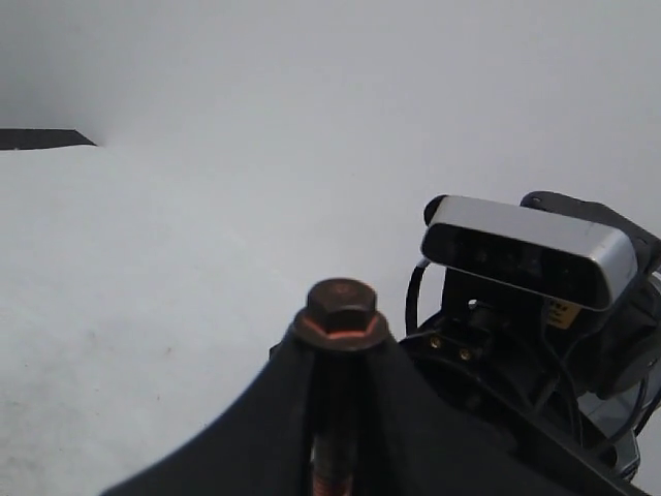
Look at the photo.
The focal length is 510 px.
Find the real distance, not the image one, between the spot at pixel column 23, row 438 and the spot at pixel column 403, row 471. -> 35 cm
Let me know the depth of the spot at pixel column 116, row 478. -> 34 cm
Is the spot at pixel column 523, row 157 farther from the camera than the spot at pixel column 403, row 471, or is it the other way around? -> the spot at pixel column 523, row 157
How much farther than the spot at pixel column 472, row 337 is the spot at pixel column 437, row 50 from the camera? -> 41 cm
Work out how far the spot at pixel column 116, row 478 is from the spot at pixel column 523, row 157. -> 53 cm
distance camera the spot at pixel column 23, row 438 -> 33 cm
